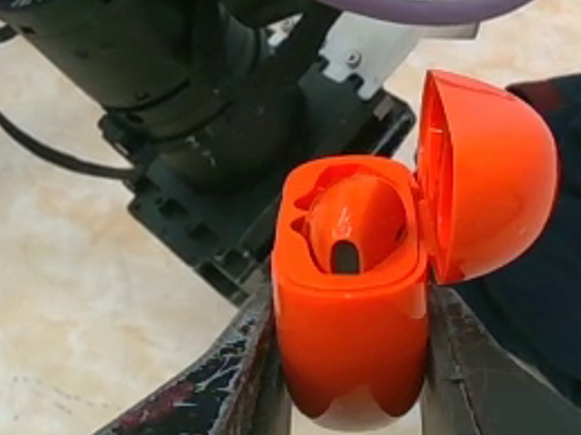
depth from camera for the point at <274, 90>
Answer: 28.1 centimeters.
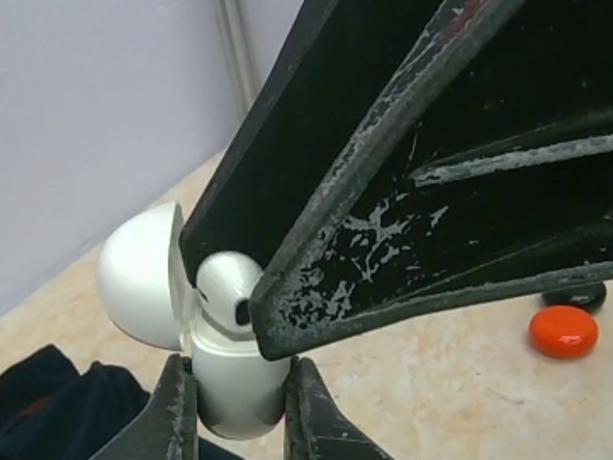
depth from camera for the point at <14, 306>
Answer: 70.4 centimeters.
